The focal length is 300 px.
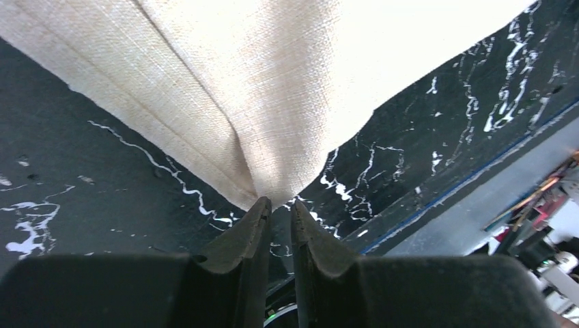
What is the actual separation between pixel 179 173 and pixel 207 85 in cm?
5.5

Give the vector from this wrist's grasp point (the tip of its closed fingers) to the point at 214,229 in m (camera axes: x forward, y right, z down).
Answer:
(0.053, -0.046, 0.026)

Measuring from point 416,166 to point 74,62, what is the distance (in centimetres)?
26.8

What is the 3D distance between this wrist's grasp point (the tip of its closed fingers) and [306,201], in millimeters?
85

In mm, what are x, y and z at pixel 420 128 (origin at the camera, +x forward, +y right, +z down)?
(236, 110, -31)

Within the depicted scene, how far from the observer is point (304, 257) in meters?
0.082

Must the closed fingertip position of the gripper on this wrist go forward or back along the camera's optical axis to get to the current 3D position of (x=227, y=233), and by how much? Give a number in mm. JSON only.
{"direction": "back", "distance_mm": 54}

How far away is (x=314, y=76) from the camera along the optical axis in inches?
5.00

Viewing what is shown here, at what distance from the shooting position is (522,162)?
0.429 meters

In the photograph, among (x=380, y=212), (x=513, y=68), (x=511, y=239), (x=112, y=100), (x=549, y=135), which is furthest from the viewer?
(x=511, y=239)

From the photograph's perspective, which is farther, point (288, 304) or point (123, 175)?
point (288, 304)

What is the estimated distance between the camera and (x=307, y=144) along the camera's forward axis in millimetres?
145

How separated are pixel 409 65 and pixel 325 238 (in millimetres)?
127

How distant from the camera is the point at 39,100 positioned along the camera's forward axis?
106mm

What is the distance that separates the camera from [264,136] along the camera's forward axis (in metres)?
0.145

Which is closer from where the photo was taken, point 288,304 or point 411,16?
point 411,16

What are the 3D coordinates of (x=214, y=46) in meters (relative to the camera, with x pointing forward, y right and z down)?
(0.115, -0.027, -0.047)

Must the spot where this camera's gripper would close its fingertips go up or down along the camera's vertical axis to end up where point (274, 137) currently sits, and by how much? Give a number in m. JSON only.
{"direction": "up", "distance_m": 0.032}

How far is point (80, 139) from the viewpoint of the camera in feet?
0.398

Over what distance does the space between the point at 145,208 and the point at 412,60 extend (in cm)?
17.2

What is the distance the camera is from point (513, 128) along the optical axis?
32.5 cm

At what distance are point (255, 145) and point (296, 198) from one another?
0.086 m

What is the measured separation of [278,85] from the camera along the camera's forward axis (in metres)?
0.131

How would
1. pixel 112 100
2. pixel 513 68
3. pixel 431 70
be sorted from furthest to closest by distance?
pixel 513 68 > pixel 431 70 > pixel 112 100

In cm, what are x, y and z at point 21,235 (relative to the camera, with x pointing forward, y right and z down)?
(13.8, -12.5, 3.2)

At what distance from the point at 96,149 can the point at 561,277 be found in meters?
1.289

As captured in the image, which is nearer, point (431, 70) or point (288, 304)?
point (431, 70)
